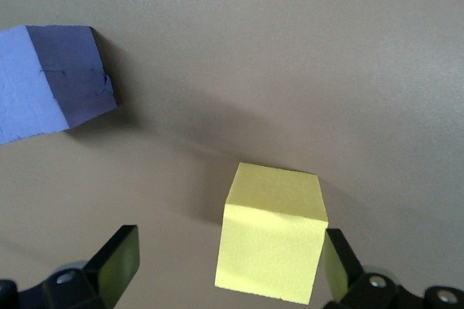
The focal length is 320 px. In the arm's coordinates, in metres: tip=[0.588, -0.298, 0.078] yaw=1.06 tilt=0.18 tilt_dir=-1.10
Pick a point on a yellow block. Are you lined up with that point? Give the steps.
Yellow block: pixel (275, 224)
Where the gripper would land: (237, 223)
Gap right in the image ≈ 0.022 m
Gap up in the image ≈ 0.001 m
Image right, in the arm's axes = (cos(yaw), sin(yaw)) = (cos(1.06), sin(1.06)) = (0.489, 0.872)
Image up, in the arm's axes = (-sin(yaw), cos(yaw)) = (-0.872, 0.489)
Move = gap right * image right + gap up * image up = 0.022 * (0.489, 0.872) + 0.001 * (-0.872, 0.489) = (0.010, 0.020) m
Goal = tip + move = (0.588, -0.298) + (0.010, 0.020) = (0.598, -0.278) m
Distance to move = sqrt(0.010^2 + 0.020^2) = 0.022 m
Lined up (within 0.02 m)? 0.022 >= 0.02, so no
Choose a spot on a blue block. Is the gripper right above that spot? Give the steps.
Blue block: pixel (49, 81)
Where the gripper would land: (237, 223)
Gap right in the image ≈ -0.108 m
Gap up in the image ≈ 0.083 m
Image right, in the arm's axes = (cos(yaw), sin(yaw)) = (cos(1.06), sin(1.06)) = (0.489, 0.872)
Image up, in the arm's axes = (-sin(yaw), cos(yaw)) = (-0.872, 0.489)
Move = gap right * image right + gap up * image up = -0.108 * (0.489, 0.872) + 0.083 * (-0.872, 0.489) = (-0.125, -0.054) m
Goal = tip + move = (0.588, -0.298) + (-0.125, -0.054) = (0.463, -0.352) m
Distance to move = sqrt((-0.125)^2 + (-0.054)^2) = 0.136 m
Lined up (within 0.02 m)? 0.136 >= 0.02, so no
